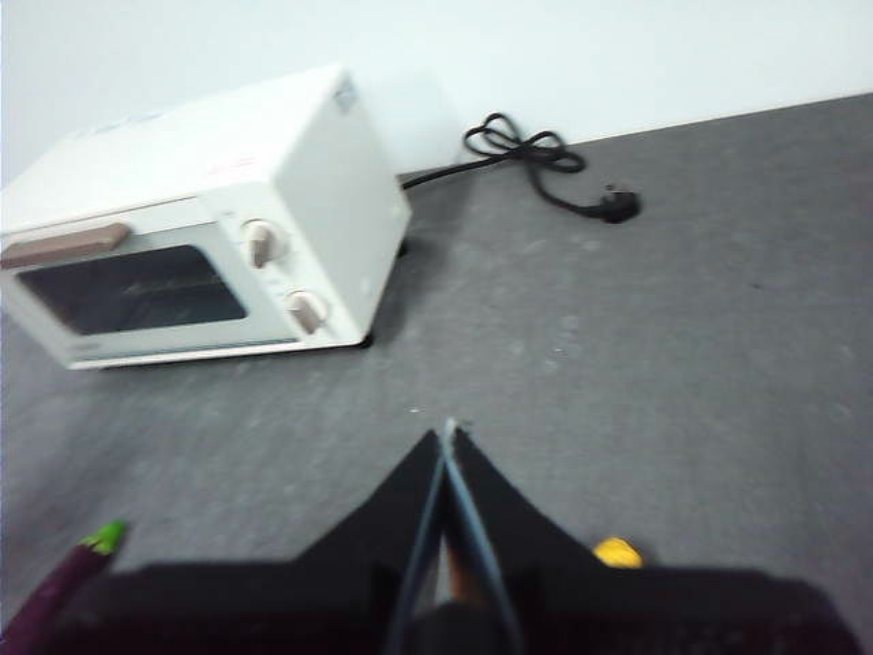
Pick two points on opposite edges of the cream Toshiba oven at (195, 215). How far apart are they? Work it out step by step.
Real span ≈ 25.3 cm
Endpoints: (169, 110), (230, 353)
Span in the image = √((230 − 169)² + (353 − 110)²) = 251 px
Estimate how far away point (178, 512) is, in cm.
51.6
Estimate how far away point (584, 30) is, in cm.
65.8
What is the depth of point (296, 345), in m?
0.574
